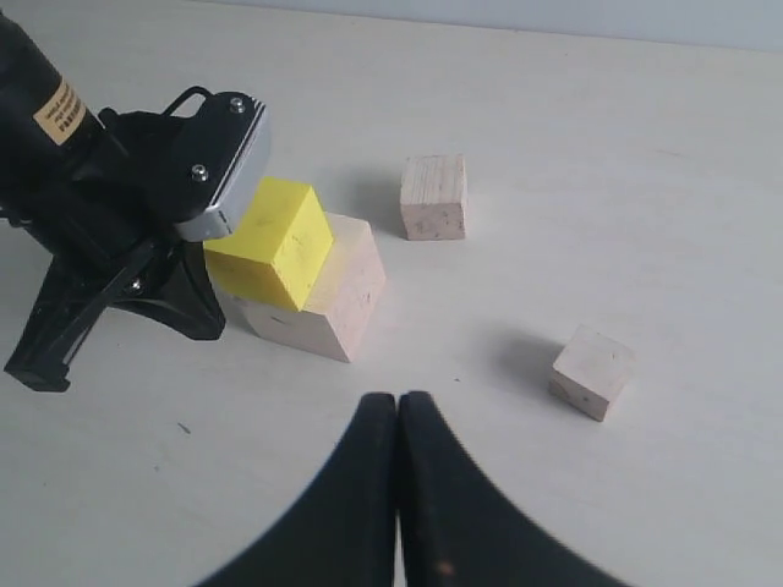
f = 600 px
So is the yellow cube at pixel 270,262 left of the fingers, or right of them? left
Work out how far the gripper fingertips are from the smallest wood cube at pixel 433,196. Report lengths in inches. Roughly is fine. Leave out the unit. 14
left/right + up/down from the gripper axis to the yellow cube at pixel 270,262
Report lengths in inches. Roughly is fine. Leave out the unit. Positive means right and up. -3, -2
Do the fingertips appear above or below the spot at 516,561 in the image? above
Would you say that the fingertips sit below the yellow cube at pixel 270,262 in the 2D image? yes
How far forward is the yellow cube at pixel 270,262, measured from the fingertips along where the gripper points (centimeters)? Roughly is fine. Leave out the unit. 23
